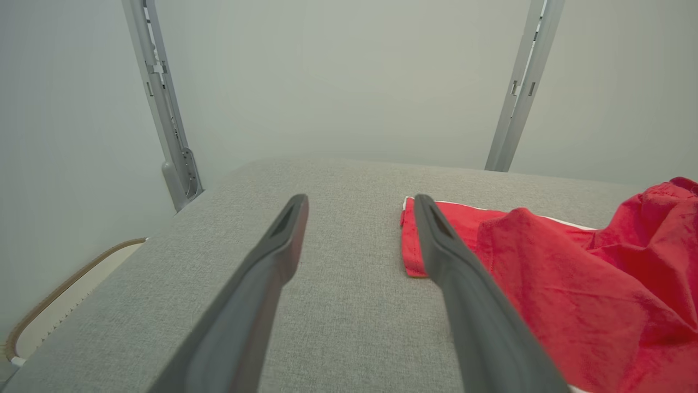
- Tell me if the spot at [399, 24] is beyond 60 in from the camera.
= Nope
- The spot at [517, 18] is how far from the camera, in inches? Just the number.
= 24.1
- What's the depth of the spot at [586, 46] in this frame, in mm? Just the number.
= 619
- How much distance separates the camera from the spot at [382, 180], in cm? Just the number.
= 43.1
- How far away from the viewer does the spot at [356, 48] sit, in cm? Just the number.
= 68.2
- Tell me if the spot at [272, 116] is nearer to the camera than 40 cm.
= Nope
